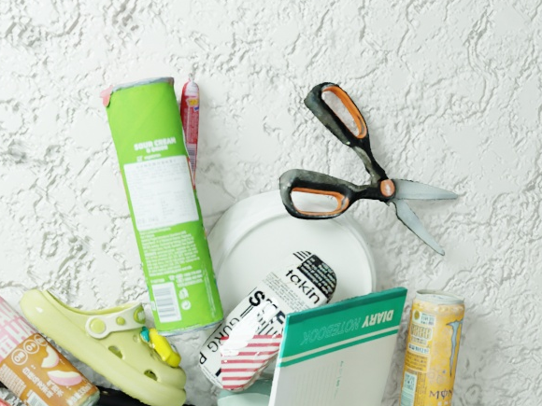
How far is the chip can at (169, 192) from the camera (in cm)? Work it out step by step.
Edge pixels: (136, 83), (191, 331)
True size across the view ~ 24.2 cm
Apparent size = sqrt((191 - 136)**2 + (331 - 83)**2) = 254 px
Focal length ~ 860 px
Depth = focal length * true size / apparent size = 860 * 24.2 / 254 = 81.9 cm
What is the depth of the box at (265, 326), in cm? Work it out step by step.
Edge pixels: (323, 259), (209, 381)
True size across the view ~ 16.6 cm
Apparent size = sqrt((323 - 209)**2 + (381 - 259)**2) = 167 px
Depth = focal length * true size / apparent size = 860 * 16.6 / 167 = 85.5 cm
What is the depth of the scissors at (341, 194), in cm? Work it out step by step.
Edge pixels: (283, 206), (439, 246)
True size across the view ~ 16.6 cm
Apparent size = sqrt((439 - 283)**2 + (246 - 206)**2) = 161 px
Depth = focal length * true size / apparent size = 860 * 16.6 / 161 = 88.7 cm
